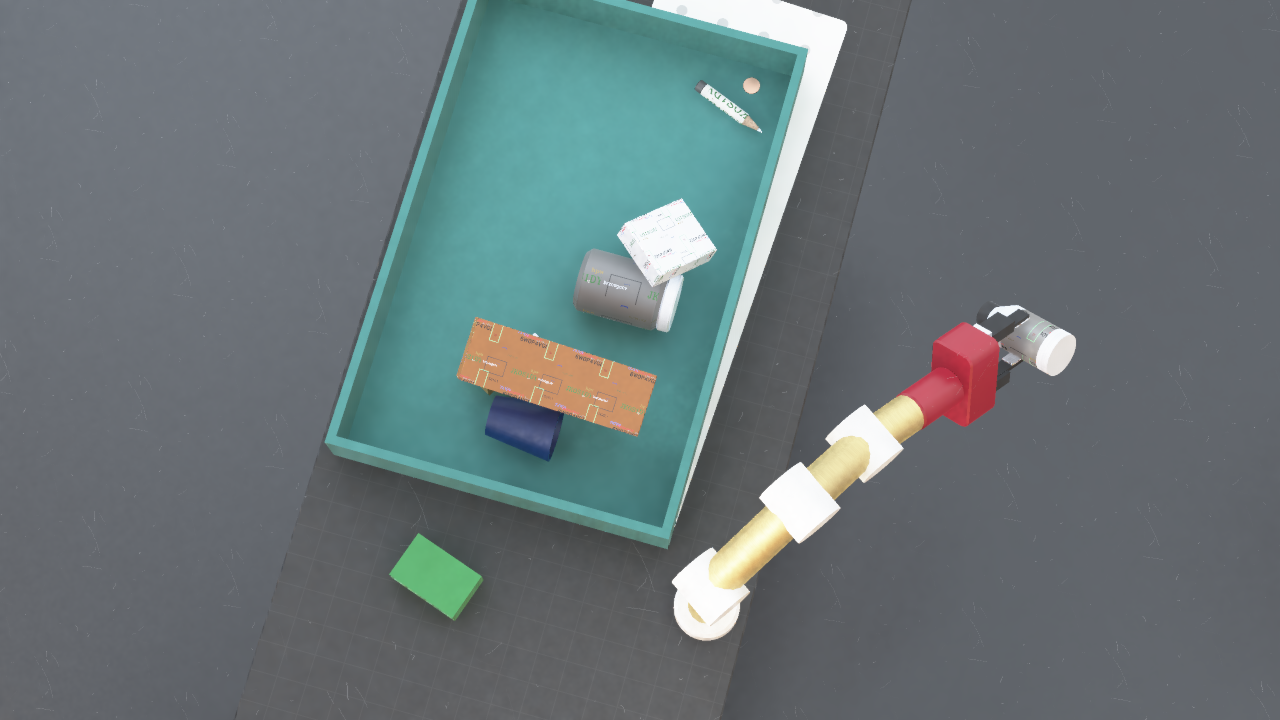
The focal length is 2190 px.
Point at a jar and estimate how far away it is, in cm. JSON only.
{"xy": [624, 292], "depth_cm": 249.2}
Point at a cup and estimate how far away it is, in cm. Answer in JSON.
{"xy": [524, 426], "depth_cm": 246.8}
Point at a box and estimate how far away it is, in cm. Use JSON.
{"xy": [556, 376], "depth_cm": 240.1}
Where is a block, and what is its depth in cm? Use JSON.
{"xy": [436, 577], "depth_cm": 246.3}
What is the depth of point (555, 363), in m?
2.400
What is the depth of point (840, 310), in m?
3.225
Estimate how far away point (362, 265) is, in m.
3.243
